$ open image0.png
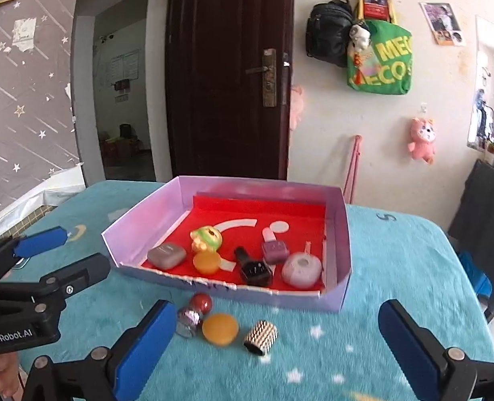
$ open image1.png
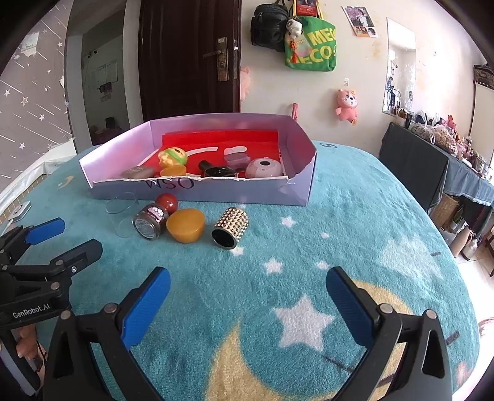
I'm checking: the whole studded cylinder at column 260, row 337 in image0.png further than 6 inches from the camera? yes
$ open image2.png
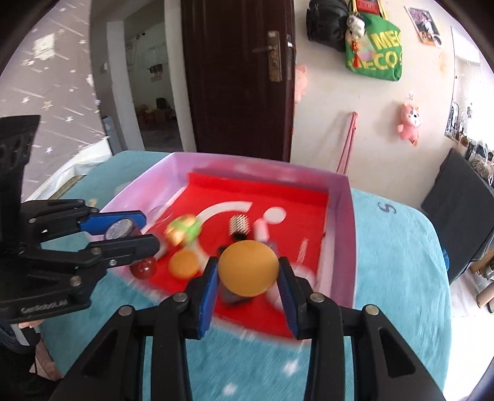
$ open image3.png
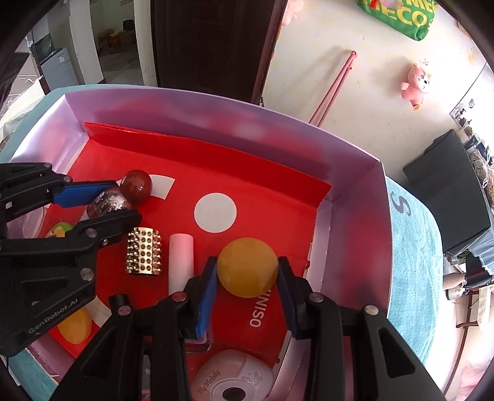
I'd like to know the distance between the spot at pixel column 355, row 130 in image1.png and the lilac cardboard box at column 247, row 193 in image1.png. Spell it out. fifty-three inches
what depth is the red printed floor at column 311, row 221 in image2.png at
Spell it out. ten inches
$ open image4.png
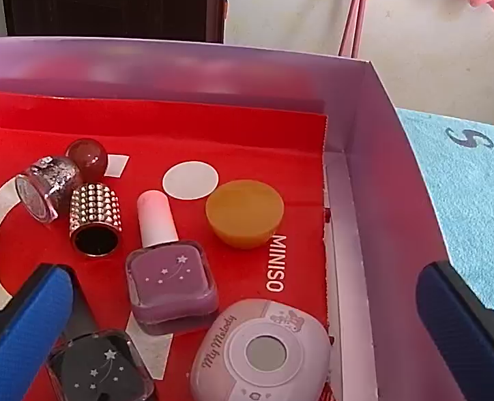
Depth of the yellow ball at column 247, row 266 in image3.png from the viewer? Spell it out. four inches
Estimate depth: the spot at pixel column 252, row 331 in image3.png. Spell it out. four inches
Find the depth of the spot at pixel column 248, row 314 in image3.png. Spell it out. four inches
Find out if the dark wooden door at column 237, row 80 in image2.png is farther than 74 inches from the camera no
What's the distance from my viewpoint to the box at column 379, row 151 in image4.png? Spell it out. eight inches
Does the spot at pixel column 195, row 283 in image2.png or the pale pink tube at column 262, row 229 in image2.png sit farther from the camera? the pale pink tube at column 262, row 229 in image2.png
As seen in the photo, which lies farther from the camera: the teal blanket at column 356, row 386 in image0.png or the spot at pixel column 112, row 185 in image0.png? the spot at pixel column 112, row 185 in image0.png
